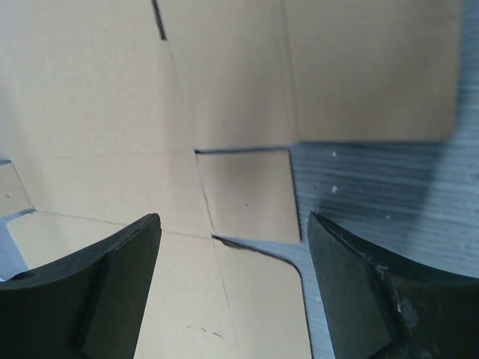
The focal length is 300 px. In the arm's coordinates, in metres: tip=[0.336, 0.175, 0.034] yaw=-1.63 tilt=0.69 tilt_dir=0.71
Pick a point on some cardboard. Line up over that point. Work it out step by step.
Cardboard: at (248, 185)
Going straight down, the gripper lands at: (251, 200)
Gap right in the picture ≈ -0.002 m
Gap up in the picture ≈ 0.010 m
Picture right, in the arm's axes = (cos(yaw), sin(yaw)) = (cos(-1.63), sin(-1.63)) = (-0.059, -0.998)
Picture up, in the arm's axes = (-sin(yaw), cos(yaw)) = (0.998, -0.059)
Move = gap right * picture right + gap up * picture up = -0.002 * (-0.059, -0.998) + 0.010 * (0.998, -0.059) = (0.010, 0.001) m
Target = tip + move = (0.336, 0.175) + (0.010, 0.001) = (0.346, 0.176) m
Length of the move = sqrt(0.010^2 + 0.001^2) = 0.010 m
Lined up before moving (within 0.02 m)? 0.010 < 0.02, so yes
